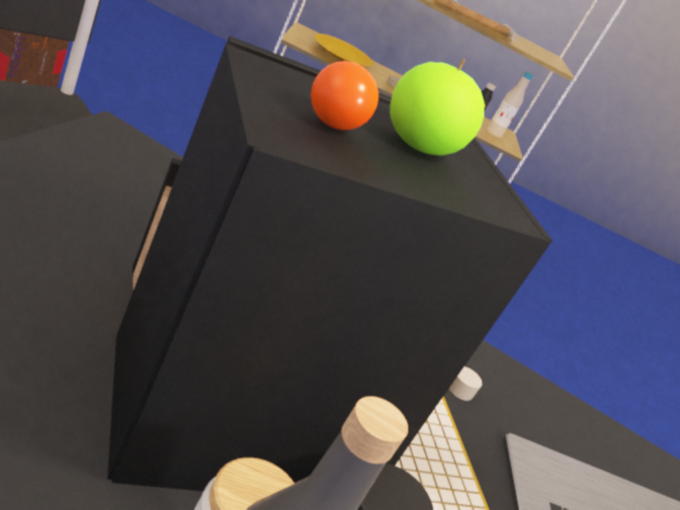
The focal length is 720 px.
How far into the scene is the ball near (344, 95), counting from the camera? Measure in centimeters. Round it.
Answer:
roughly 53 centimeters
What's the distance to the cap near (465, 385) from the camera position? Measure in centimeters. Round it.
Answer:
roughly 94 centimeters
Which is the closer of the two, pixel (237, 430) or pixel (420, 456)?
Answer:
pixel (237, 430)
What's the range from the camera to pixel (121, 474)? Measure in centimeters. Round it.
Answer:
roughly 62 centimeters
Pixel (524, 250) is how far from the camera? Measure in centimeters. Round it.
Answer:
roughly 57 centimeters
